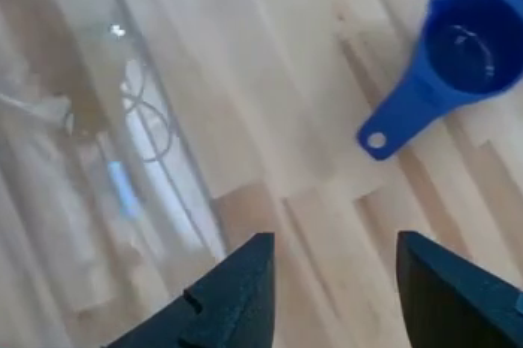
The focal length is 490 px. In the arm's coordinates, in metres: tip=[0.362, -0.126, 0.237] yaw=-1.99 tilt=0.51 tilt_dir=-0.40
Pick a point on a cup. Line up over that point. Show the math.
Cup: pixel (474, 45)
Where the gripper would land: (315, 246)
Gap right in the picture: about 0.119 m
Gap up in the picture: about 0.148 m
Picture right, in the arm's axes = (cos(yaw), sin(yaw)) = (cos(-1.99), sin(-1.99)) = (-0.407, -0.913)
Picture up, in the arm's axes = (-sin(yaw), cos(yaw)) = (0.913, -0.407)
Move = gap right * picture right + gap up * picture up = 0.119 * (-0.407, -0.913) + 0.148 * (0.913, -0.407) = (0.087, -0.169) m
New position = tip + move = (0.362, -0.126) + (0.087, -0.169) = (0.449, -0.295) m
Length of the move = sqrt(0.087^2 + (-0.169)^2) = 0.190 m
Already lined up (within 0.02 m)? 0.190 >= 0.02, so no
